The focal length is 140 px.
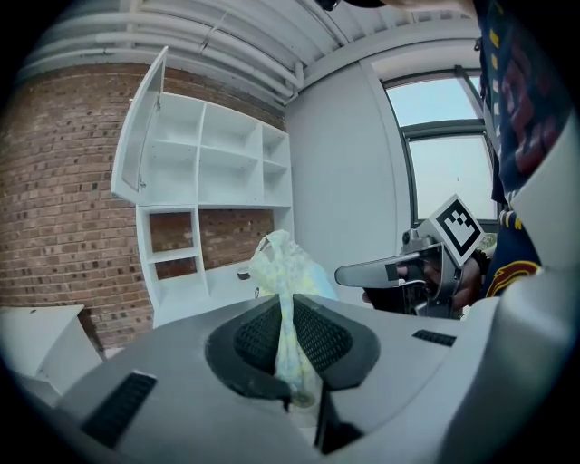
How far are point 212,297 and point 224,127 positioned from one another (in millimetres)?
1181

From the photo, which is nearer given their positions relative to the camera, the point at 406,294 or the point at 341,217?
the point at 406,294

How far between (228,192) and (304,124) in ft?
3.68

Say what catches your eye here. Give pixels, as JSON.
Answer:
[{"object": "pack", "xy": [284, 270]}]

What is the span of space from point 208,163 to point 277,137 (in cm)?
62.1

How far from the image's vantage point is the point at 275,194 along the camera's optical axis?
46.66 inches

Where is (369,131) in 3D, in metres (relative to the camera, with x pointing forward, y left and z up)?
(0.888, -0.644, 0.803)

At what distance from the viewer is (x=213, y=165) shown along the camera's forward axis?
2.823ft

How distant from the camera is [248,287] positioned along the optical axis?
79.9 cm

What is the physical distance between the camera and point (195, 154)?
0.63 meters

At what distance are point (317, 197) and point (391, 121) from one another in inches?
35.97

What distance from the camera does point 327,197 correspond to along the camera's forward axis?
1.21m

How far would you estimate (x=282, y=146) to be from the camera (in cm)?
110.6

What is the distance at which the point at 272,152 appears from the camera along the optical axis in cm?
117.4

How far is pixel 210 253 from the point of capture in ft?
3.09

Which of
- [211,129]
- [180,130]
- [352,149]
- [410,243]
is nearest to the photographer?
[410,243]

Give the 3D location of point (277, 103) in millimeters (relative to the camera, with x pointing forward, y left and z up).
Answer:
(1371, 162, 1603)

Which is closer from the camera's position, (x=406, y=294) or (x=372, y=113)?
(x=406, y=294)
